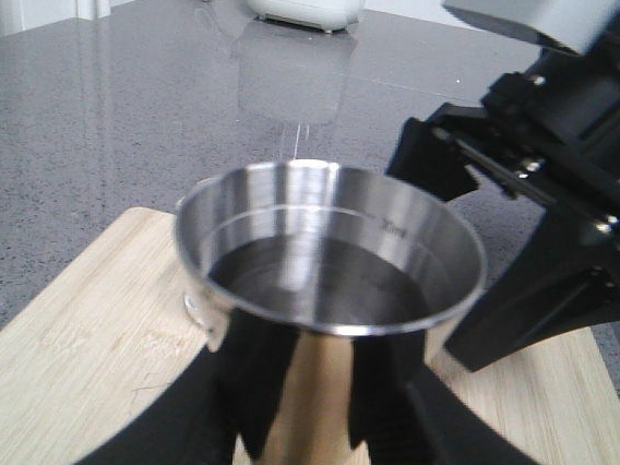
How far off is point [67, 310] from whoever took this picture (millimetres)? 254 mm
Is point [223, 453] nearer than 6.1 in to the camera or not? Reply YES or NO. YES
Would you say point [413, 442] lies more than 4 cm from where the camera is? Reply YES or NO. YES
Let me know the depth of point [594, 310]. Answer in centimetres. 21.4 cm
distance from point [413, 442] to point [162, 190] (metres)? 0.345 m
